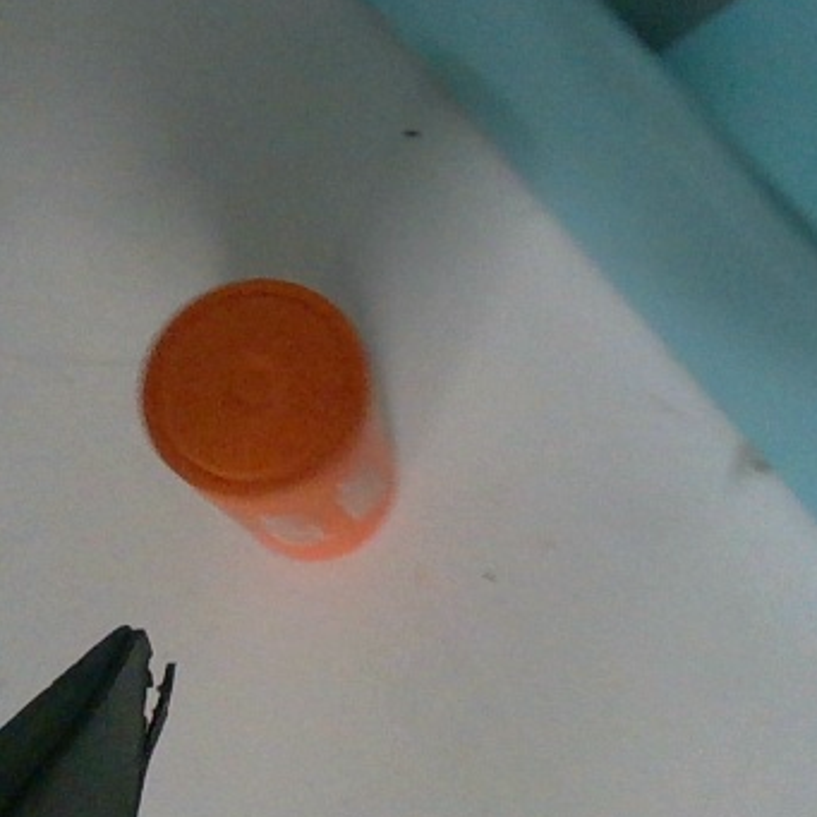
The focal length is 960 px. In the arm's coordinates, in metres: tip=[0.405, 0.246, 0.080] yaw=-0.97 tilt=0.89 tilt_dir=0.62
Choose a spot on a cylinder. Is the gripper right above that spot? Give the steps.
Cylinder: at (264, 413)
Going straight down, the gripper lands at: (457, 724)
Gap right in the image ~ -0.039 m
Gap up in the image ~ 0.051 m
Image right, in the arm's axes = (cos(yaw), sin(yaw)) = (cos(-0.97), sin(-0.97)) = (0.565, -0.825)
Image up, in the arm's axes = (-sin(yaw), cos(yaw)) = (0.825, 0.565)
Move = gap right * image right + gap up * image up = -0.039 * (0.565, -0.825) + 0.051 * (0.825, 0.565) = (0.020, 0.061) m
Goal = tip + move = (0.405, 0.246) + (0.020, 0.061) = (0.425, 0.307) m
Distance to move = sqrt(0.020**2 + 0.061**2) = 0.064 m
Lined up (within 0.02 m)? 0.064 >= 0.02, so no
